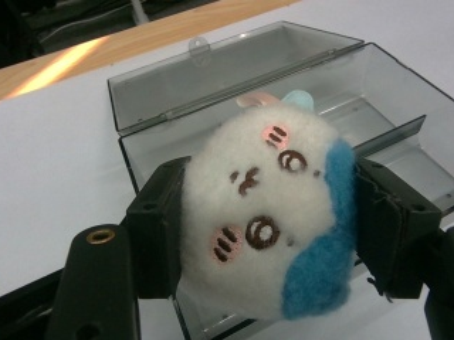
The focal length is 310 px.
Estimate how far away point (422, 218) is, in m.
0.066
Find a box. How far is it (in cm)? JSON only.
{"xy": [437, 150], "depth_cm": 19.8}
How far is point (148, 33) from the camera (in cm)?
36.9
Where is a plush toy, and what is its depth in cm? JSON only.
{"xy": [268, 213], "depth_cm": 7.1}
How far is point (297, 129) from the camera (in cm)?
8.1
